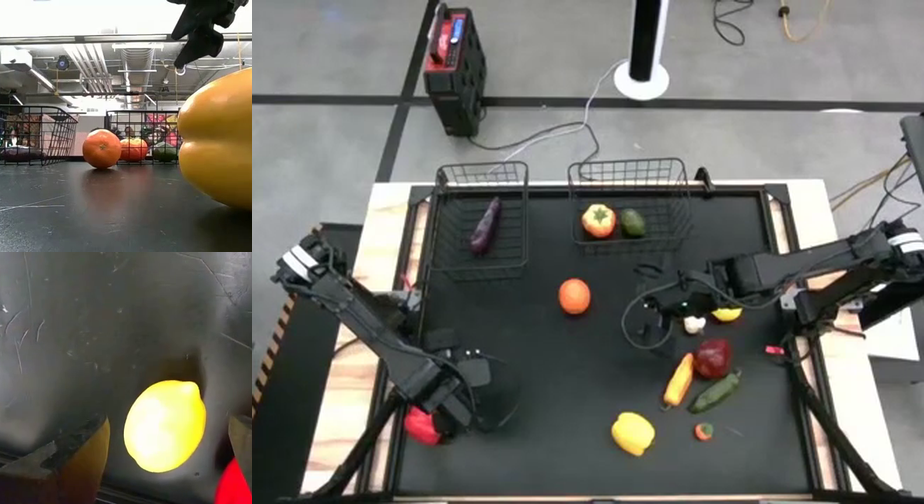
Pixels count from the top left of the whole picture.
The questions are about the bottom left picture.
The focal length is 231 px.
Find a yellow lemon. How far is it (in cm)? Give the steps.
Location: (164, 425)
Opposite edges: (164, 381), (164, 472)
Apparent size = 472 − 381 = 91 px
Actual size ≈ 5.9 cm
Distance from the camera = focal length × actual size / apparent size = 231 × 5.9 / 91 = 15.0 cm
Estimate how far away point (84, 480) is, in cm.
7.6
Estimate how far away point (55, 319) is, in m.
0.166
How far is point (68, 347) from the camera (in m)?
0.172
